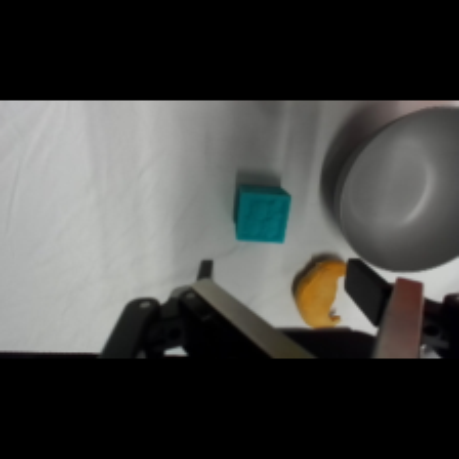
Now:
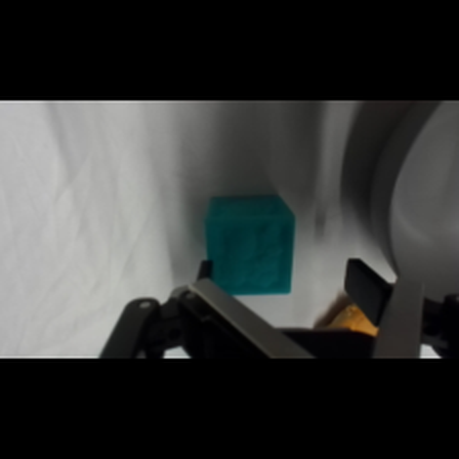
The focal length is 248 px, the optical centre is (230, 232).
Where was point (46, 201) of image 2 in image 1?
[134, 175]
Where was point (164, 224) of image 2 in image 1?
[207, 198]
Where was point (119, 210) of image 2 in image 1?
[180, 185]
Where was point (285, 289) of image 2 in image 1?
[281, 240]
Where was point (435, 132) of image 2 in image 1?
[374, 159]
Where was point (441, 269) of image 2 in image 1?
[375, 243]
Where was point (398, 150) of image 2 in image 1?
[348, 167]
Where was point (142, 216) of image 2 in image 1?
[194, 191]
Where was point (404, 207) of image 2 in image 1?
[355, 203]
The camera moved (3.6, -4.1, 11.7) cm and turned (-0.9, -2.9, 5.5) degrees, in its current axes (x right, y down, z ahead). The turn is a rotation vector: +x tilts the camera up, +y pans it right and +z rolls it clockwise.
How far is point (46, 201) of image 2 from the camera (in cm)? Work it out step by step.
Match in image 1: (134, 175)
Lens distortion: small
With the camera's turn undone = (134, 175) rotated by (0.9, 2.9, -5.5) degrees = (143, 181)
Shift in x = 143 - 46 = 97 px
Pixels from centre = 143 - 230 = -87 px
Depth = (focal length × move right - pixels from centre × move ahead) / shift = (248 × 3.6 - (-87) × 11.7) / 97 = (892.8 - (-1017.9)) / 97 = 1910.7 / 97 = 19.7 cm
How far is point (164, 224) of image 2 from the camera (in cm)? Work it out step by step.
Match in image 1: (207, 198)
Lens distortion: small
With the camera's turn undone = (207, 198) rotated by (0.9, 2.9, -5.5) degrees = (216, 196)
Shift in x = 216 - 164 = 52 px
Pixels from centre = 216 - 230 = -14 px
Depth = (focal length × move right - pixels from centre × move ahead) / shift = (248 × 3.6 - (-14) × 11.7) / 52 = (892.8 - (-163.8)) / 52 = 1056.6 / 52 = 20.3 cm
